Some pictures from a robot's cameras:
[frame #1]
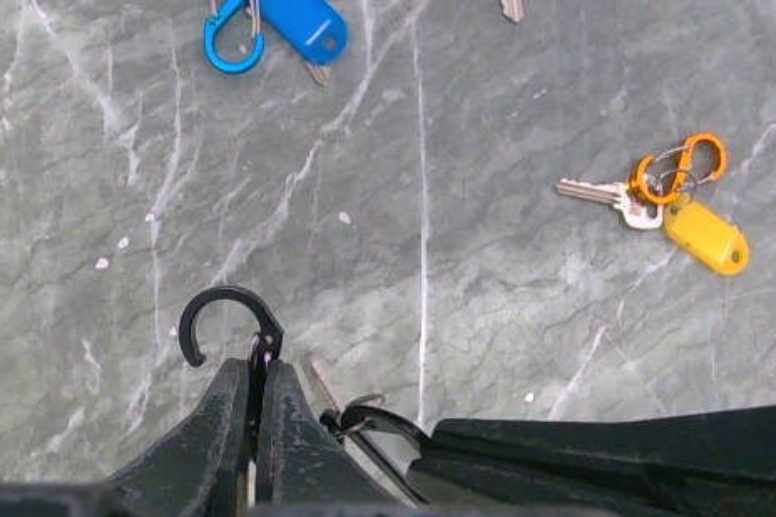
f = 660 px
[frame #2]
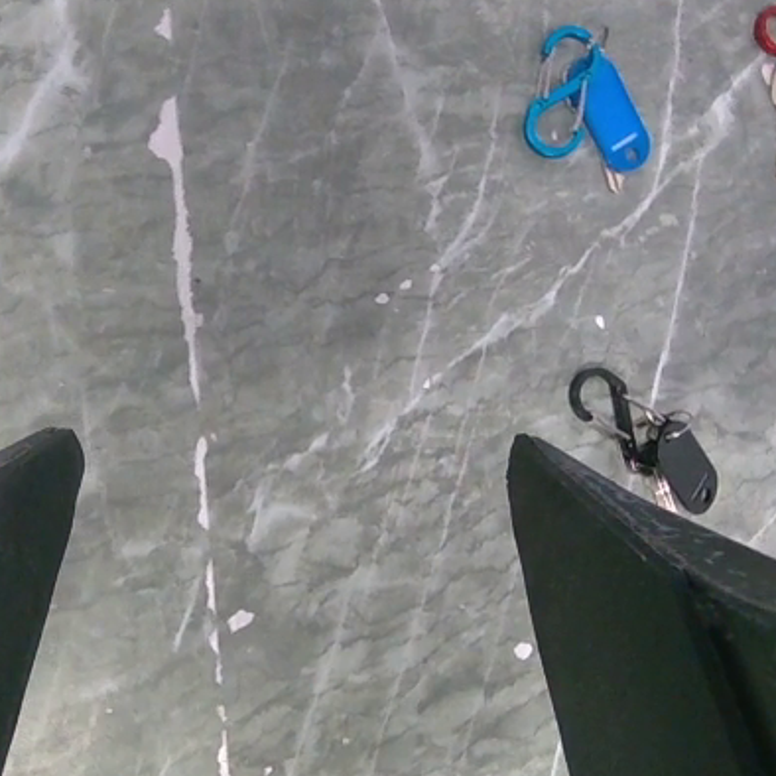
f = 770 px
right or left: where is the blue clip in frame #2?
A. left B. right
B
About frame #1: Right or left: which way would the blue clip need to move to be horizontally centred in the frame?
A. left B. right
B
